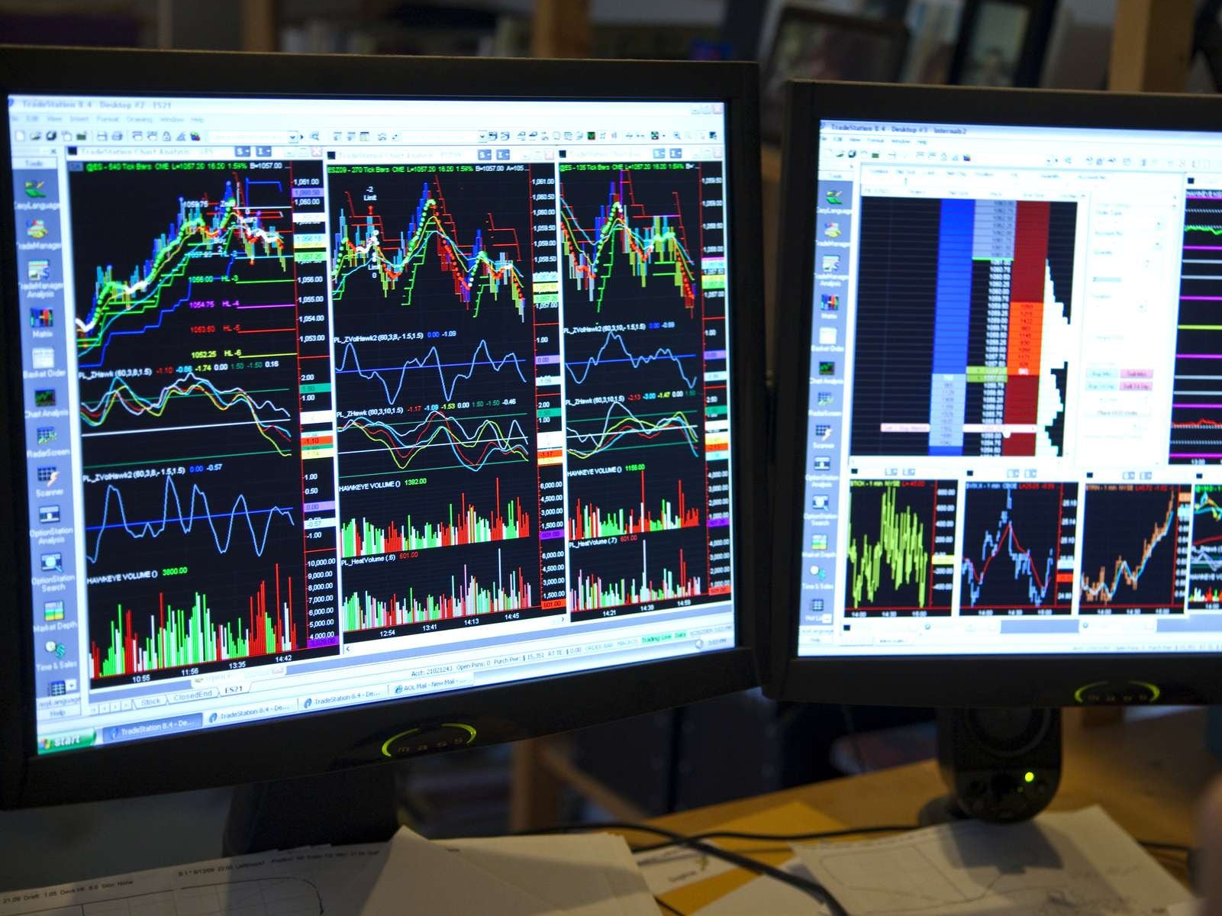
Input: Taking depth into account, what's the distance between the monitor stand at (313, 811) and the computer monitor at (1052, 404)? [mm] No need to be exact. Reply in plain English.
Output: The monitor stand at (313, 811) and the computer monitor at (1052, 404) are 439 millimeters apart.
